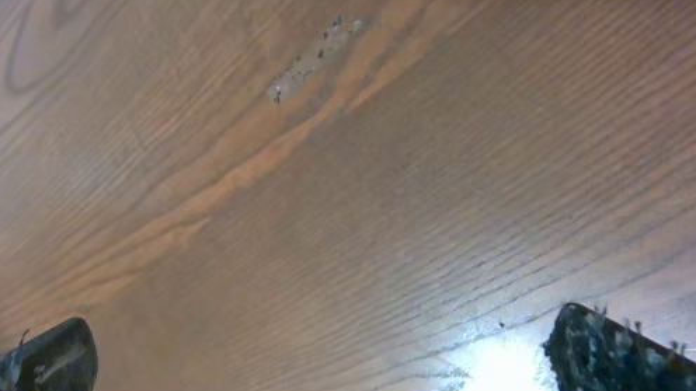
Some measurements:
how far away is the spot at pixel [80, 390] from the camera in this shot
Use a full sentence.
Looking through the camera, the spot at pixel [80, 390] is about 0.087 metres away.
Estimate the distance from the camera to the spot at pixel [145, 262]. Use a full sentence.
From where the picture was taken, the spot at pixel [145, 262] is about 0.388 metres away.
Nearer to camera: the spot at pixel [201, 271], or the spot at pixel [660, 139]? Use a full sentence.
Between the spot at pixel [660, 139] and the spot at pixel [201, 271], the nearer to the camera turns out to be the spot at pixel [660, 139].
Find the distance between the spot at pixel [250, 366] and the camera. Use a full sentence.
The range from the camera to the spot at pixel [250, 366] is 0.353 metres.
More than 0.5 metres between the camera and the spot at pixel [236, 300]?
No.
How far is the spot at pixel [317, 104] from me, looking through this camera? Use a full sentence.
From where the picture was taken, the spot at pixel [317, 104] is about 0.307 metres away.
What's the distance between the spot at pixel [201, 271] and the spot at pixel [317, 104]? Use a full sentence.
The distance of the spot at pixel [201, 271] from the spot at pixel [317, 104] is about 0.168 metres.
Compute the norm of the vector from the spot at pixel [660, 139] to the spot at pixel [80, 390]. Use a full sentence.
The vector from the spot at pixel [660, 139] to the spot at pixel [80, 390] has a length of 0.264 metres.
